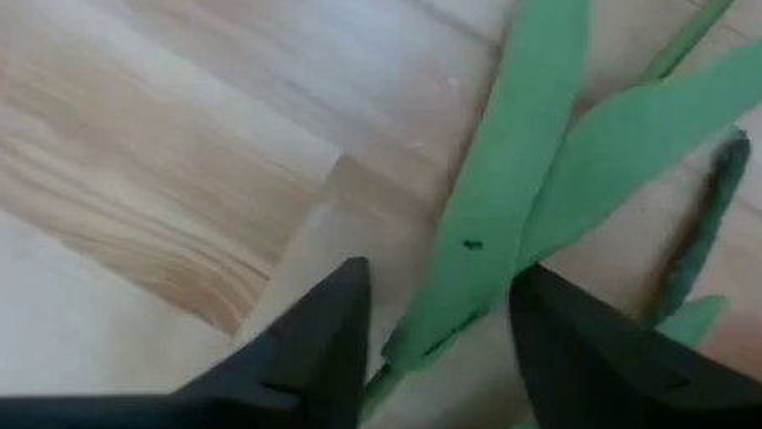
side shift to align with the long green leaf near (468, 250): 0.2 inches to the right
